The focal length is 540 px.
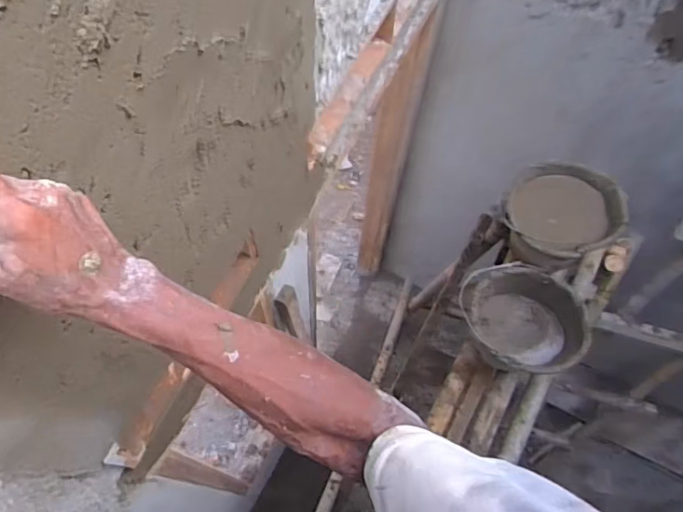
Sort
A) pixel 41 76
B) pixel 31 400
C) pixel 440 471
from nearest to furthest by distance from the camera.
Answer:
pixel 440 471, pixel 41 76, pixel 31 400

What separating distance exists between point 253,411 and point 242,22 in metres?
0.504

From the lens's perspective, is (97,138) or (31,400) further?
(31,400)

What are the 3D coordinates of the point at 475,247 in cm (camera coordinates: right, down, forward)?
(48.3, -2.0, 200.9)

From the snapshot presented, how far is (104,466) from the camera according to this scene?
85.5 centimetres

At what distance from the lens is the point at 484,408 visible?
5.157 feet

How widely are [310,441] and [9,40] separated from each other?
37.2 centimetres

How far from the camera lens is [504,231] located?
1904mm

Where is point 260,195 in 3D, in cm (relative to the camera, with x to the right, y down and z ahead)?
(-15.5, -10.7, 102.2)

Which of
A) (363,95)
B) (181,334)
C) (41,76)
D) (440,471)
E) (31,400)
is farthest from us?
(363,95)

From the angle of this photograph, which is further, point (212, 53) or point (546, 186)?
point (546, 186)

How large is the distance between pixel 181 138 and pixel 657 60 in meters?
1.619

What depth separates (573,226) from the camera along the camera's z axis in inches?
61.03

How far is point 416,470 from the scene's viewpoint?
343 millimetres

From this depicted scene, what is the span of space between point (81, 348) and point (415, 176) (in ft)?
8.079

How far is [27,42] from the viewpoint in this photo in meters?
0.408

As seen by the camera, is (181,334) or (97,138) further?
(97,138)

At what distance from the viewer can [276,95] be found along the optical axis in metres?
0.894

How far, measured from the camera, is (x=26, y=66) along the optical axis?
415 mm

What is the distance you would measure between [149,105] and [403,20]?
3.671ft

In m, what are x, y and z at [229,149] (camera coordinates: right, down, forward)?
(-0.169, -0.155, 0.818)

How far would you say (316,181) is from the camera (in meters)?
1.316

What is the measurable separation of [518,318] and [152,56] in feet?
4.195
